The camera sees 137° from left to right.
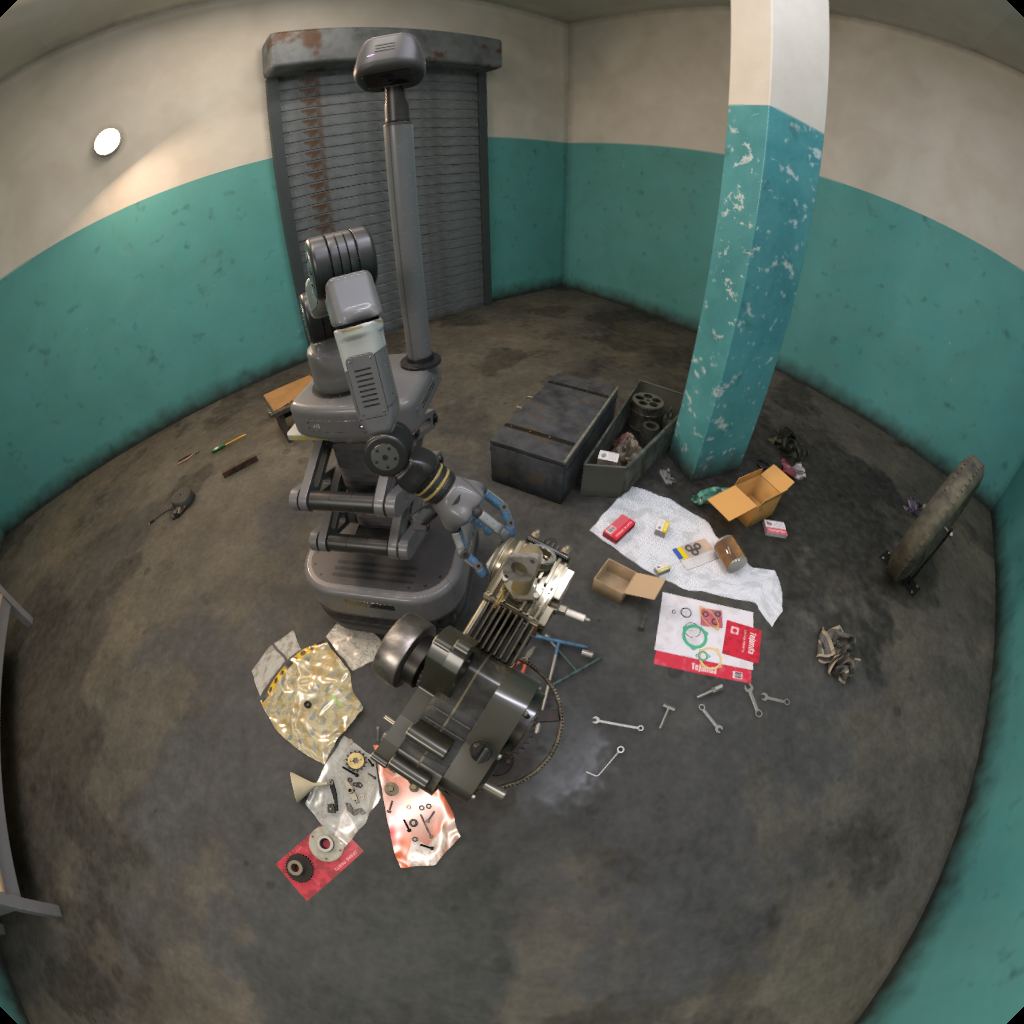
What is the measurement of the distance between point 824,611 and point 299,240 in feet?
10.806

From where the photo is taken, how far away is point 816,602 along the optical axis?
1.230 metres

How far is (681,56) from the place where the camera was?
1.600 metres

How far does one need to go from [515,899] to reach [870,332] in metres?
3.237

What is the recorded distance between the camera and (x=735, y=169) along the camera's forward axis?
90.6 cm

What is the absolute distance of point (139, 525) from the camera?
1.522 metres

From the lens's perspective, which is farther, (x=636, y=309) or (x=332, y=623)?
(x=636, y=309)

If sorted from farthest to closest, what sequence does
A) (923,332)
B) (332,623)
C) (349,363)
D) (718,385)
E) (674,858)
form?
(923,332) → (718,385) → (332,623) → (674,858) → (349,363)

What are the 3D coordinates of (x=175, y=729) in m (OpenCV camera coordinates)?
(-1.029, 0.665, 0.907)

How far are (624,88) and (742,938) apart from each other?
14.951ft

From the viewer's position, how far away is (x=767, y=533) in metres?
1.454

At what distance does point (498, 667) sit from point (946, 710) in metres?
1.662

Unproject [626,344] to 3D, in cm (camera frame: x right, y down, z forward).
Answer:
(78.3, -114.5, 271.2)

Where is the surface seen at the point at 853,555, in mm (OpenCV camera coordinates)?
(1404, 179, 1369)

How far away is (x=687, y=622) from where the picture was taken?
1.215m

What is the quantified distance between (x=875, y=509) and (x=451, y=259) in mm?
3215

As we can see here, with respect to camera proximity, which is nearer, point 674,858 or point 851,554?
point 674,858

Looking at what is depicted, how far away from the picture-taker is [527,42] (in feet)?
6.235

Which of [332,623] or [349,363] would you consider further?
[332,623]

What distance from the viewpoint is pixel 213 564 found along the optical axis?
137.5 cm

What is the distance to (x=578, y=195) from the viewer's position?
3039mm

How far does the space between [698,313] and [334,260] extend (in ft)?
10.439

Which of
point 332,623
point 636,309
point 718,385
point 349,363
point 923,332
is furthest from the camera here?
point 636,309
